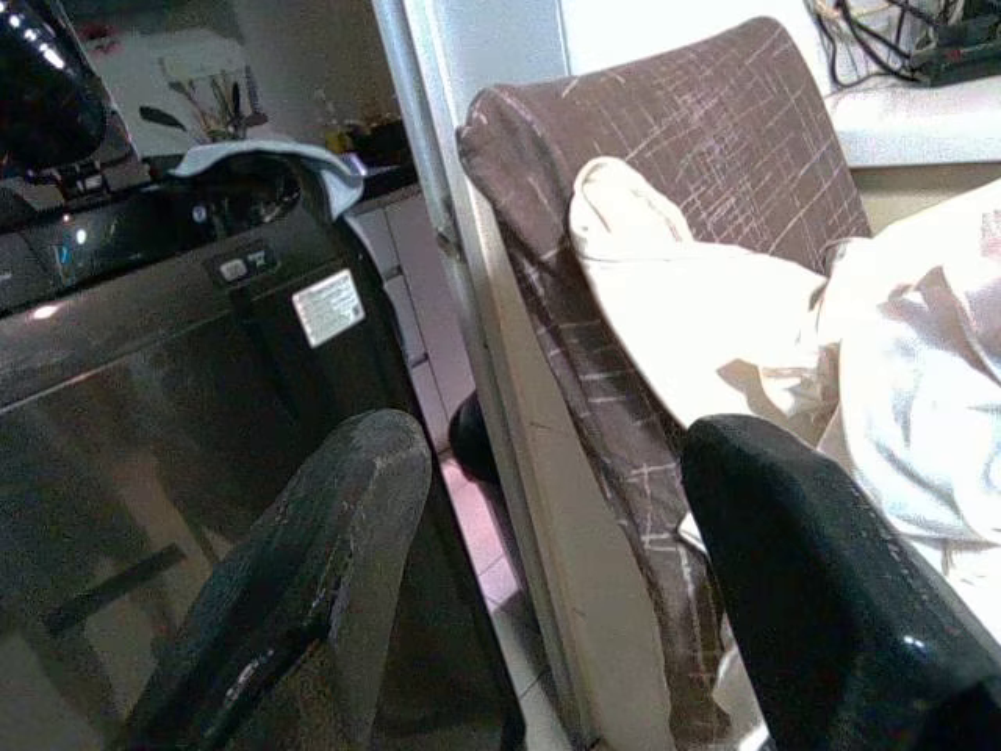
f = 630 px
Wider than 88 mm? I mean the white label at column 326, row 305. nope
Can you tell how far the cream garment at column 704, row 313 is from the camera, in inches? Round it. 13 in
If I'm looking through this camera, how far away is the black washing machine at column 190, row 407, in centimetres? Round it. 46 cm
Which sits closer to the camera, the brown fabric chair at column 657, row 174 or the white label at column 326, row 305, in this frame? the brown fabric chair
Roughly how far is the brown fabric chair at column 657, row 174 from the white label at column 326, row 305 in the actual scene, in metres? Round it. 0.29 m
